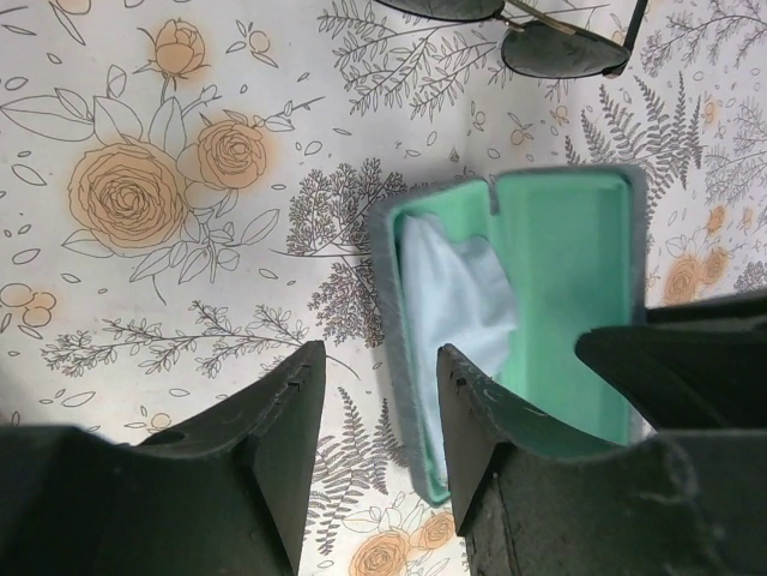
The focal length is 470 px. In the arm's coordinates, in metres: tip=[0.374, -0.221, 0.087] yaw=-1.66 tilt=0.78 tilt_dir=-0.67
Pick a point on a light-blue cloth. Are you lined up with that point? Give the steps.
Light-blue cloth: pixel (459, 297)
Where the gripper would land if lowered straight down: (303, 300)
Offset right in the image ≈ 0.068 m
Offset up in the image ≈ 0.000 m
Image right, in the arm's axes = (cos(yaw), sin(yaw)) = (cos(-1.66), sin(-1.66)) = (-0.089, -0.996)
Image up, in the arm's axes = (-sin(yaw), cos(yaw)) = (0.996, -0.089)
Move = offset right × image right + offset up × image up = 0.068 × (-0.089, -0.996) + 0.000 × (0.996, -0.089) = (-0.006, -0.068) m
New position = tip + move = (0.374, -0.221) + (-0.006, -0.068) = (0.368, -0.289) m
Distance to move = √((-0.006)² + (-0.068)²) = 0.068 m
Lined up (within 0.02 m)? 0.068 ≥ 0.02, so no
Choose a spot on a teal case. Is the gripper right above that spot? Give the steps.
Teal case: pixel (563, 228)
Where the gripper would land if lowered straight down: (303, 300)
Offset right in the image ≈ 0.100 m
Offset up in the image ≈ 0.034 m
Image right, in the arm's axes = (cos(yaw), sin(yaw)) = (cos(-1.66), sin(-1.66)) = (-0.089, -0.996)
Image up, in the arm's axes = (-sin(yaw), cos(yaw)) = (0.996, -0.089)
Move = offset right × image right + offset up × image up = 0.100 × (-0.089, -0.996) + 0.034 × (0.996, -0.089) = (0.025, -0.103) m
New position = tip + move = (0.374, -0.221) + (0.025, -0.103) = (0.399, -0.324) m
Distance to move = √(0.025² + (-0.103)²) = 0.106 m
Lined up (within 0.02 m)? 0.106 ≥ 0.02, so no
